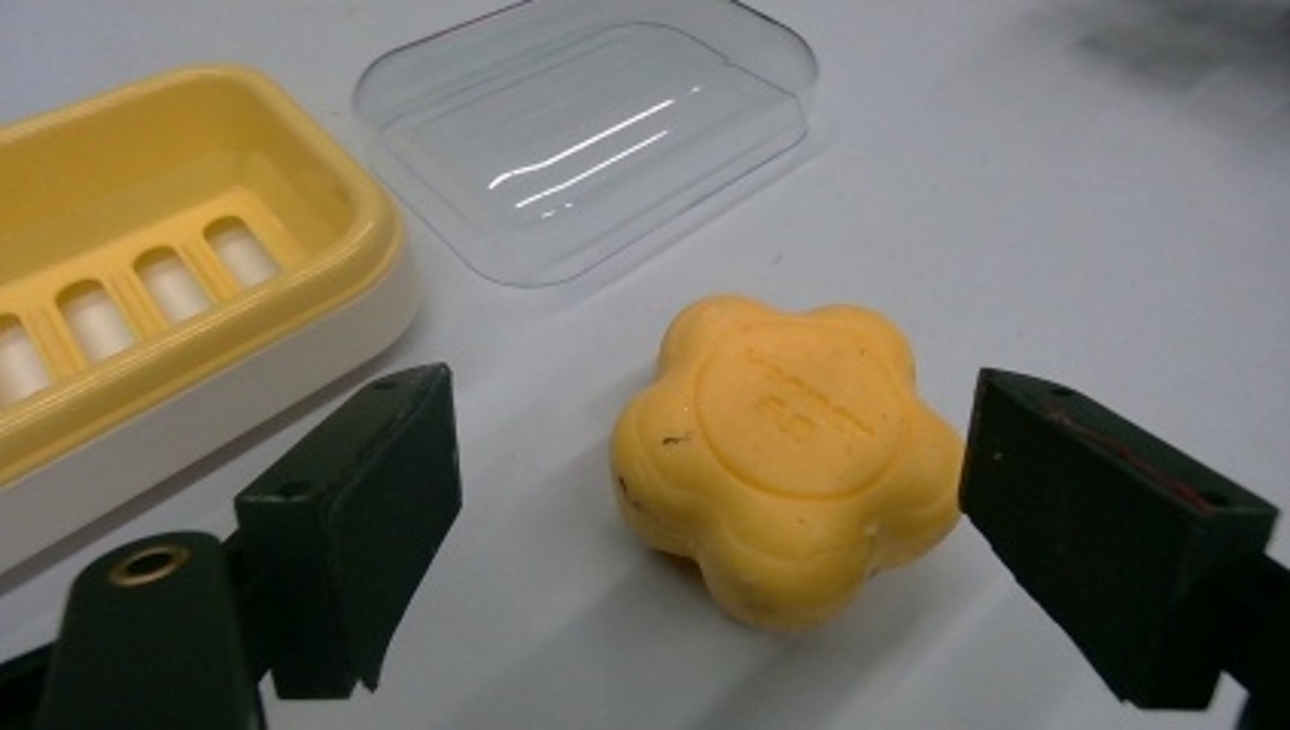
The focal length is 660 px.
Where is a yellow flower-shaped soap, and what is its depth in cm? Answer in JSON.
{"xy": [783, 454], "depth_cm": 11.0}
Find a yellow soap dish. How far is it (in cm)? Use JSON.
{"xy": [168, 260], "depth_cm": 16.8}
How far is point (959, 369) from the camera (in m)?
0.165
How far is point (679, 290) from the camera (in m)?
0.177
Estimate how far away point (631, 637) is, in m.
0.125
